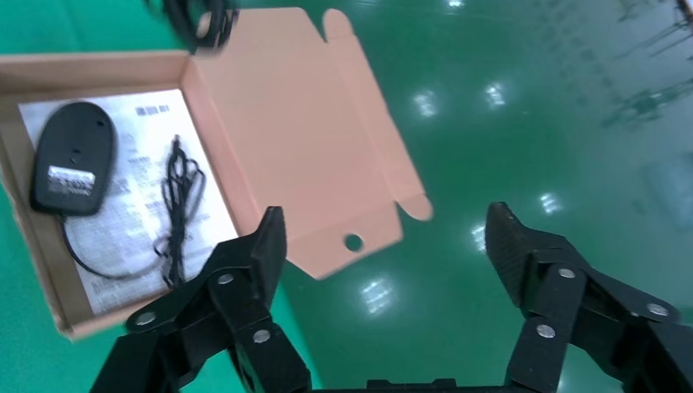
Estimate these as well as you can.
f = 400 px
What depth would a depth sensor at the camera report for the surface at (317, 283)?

The distance from the camera to the surface at (317, 283) is 43.6 centimeters.

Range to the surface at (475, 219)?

The distance from the camera to the surface at (475, 219) is 58.4 centimeters.

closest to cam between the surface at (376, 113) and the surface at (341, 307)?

In this photo, of the surface at (376, 113) and the surface at (341, 307), the one closer to the camera is the surface at (341, 307).

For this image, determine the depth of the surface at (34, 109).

The depth at the surface at (34, 109) is 36.7 centimeters.

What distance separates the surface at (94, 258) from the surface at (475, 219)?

Straight-line distance, the surface at (94, 258) to the surface at (475, 219): 47.5 centimeters.

